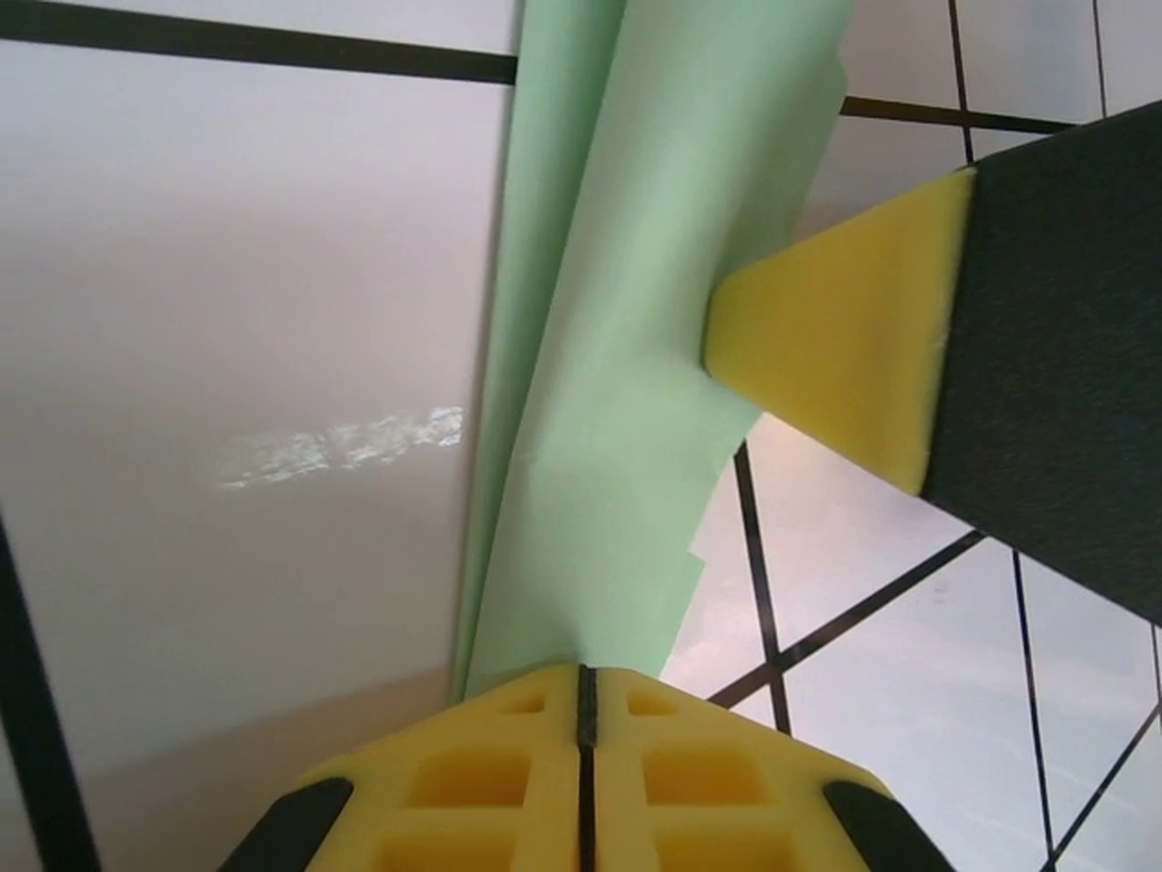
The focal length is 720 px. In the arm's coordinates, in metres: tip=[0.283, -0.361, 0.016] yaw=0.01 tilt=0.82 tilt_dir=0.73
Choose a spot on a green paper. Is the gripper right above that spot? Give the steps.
Green paper: pixel (663, 168)
Spot straight below the gripper: (554, 688)
Offset right in the image ≈ 0.011 m
Offset up in the image ≈ 0.073 m
Image right, in the arm's axes = (cos(yaw), sin(yaw)) = (cos(0.01), sin(0.01)) = (1.000, 0.010)
Image up, in the arm's axes = (-sin(yaw), cos(yaw)) = (-0.010, 1.000)
Move = offset right × image right + offset up × image up = 0.011 × (1.000, 0.010) + 0.073 × (-0.010, 1.000) = (0.010, 0.073) m
Goal = tip + move = (0.283, -0.361) + (0.010, 0.073) = (0.293, -0.288) m
Length of the move = √(0.010² + 0.073²) = 0.074 m
Lined up (within 0.02 m)? 0.074 ≥ 0.02, so no
